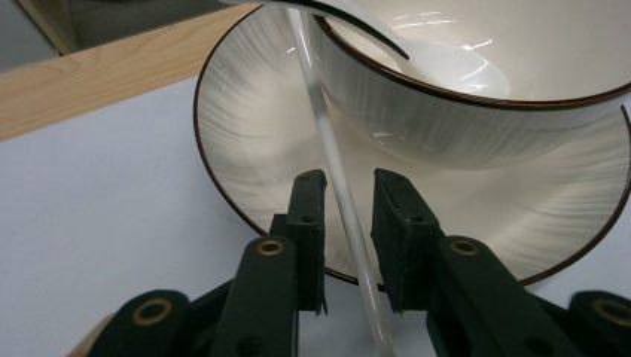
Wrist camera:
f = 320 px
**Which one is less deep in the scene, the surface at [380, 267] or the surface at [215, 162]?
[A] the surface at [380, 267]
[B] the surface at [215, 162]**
A

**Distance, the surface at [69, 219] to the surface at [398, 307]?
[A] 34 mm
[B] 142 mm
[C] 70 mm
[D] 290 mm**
B

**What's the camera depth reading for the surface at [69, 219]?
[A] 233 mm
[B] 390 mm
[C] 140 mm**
C

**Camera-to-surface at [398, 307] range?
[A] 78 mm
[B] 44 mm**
A

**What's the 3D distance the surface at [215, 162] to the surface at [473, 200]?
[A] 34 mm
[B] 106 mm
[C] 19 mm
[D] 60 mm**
B

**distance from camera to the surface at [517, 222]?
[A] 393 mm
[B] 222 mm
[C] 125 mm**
C

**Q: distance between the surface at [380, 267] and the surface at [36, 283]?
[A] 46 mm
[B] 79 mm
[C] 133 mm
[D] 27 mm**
C

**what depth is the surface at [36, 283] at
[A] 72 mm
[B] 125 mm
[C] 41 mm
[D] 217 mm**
B

